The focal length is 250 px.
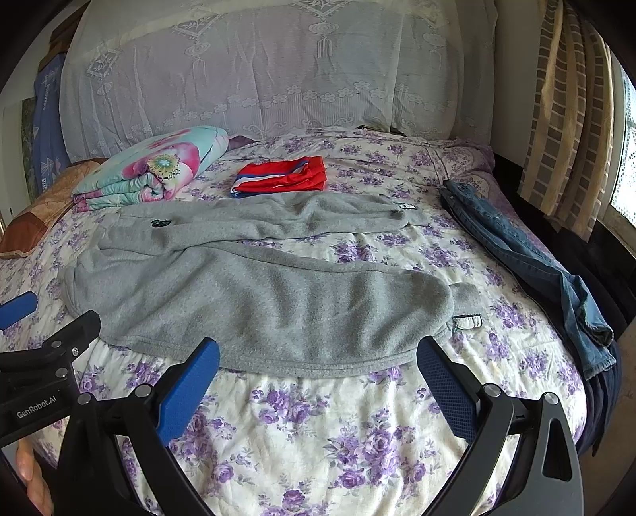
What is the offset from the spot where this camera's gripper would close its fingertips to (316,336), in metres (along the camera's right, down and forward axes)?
(-0.005, 0.033, 0.121)

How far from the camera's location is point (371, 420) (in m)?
0.184

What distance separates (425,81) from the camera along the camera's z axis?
59.3 cm

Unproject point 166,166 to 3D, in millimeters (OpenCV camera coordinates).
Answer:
(-364, -246, 459)

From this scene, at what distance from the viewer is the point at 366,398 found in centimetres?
20.2

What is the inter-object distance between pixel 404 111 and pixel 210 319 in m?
0.839

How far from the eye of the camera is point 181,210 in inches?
17.58

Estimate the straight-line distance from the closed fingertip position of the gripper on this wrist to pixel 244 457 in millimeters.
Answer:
130

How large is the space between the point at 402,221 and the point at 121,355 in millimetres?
496

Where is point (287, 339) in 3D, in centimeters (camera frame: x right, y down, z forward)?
(-3.3, 7.0, 24.2)

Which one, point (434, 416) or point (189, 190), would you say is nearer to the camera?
point (434, 416)

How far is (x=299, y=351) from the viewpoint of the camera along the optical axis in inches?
9.06

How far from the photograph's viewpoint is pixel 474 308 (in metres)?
0.271

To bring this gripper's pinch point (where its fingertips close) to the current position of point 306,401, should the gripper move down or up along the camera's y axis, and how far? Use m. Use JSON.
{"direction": "down", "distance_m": 0.081}

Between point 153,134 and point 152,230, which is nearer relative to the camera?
point 152,230

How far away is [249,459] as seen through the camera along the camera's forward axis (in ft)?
0.480

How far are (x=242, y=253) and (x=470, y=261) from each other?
0.389 m

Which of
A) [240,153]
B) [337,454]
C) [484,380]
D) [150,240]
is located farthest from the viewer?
[240,153]

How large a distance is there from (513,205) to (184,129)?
1177mm

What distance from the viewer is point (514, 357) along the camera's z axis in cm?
22.8

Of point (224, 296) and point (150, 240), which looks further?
point (150, 240)

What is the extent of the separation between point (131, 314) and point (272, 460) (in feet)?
0.804

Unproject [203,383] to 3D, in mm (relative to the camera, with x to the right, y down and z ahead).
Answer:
(-49, 48, 88)

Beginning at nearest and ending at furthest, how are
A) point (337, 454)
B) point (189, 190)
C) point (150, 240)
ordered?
point (337, 454)
point (150, 240)
point (189, 190)

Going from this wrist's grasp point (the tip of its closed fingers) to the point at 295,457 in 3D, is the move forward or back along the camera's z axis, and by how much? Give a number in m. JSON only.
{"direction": "forward", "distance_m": 0.024}

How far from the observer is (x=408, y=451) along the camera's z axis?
0.159 m

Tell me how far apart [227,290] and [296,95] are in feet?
2.375
